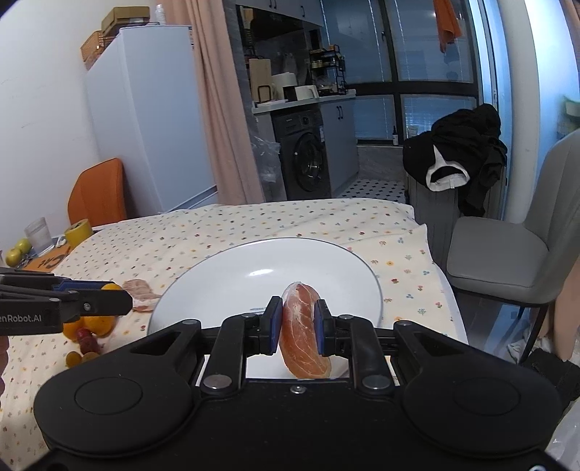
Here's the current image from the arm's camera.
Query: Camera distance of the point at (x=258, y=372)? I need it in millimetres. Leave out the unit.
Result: 195
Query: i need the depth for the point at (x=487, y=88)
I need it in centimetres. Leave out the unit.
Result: 143.3
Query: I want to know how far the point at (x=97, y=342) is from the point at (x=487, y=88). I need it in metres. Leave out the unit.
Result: 2.410
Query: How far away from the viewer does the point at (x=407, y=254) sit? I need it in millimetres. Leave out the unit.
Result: 299
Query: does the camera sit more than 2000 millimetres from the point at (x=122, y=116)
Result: no
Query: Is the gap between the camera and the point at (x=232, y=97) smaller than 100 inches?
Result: yes
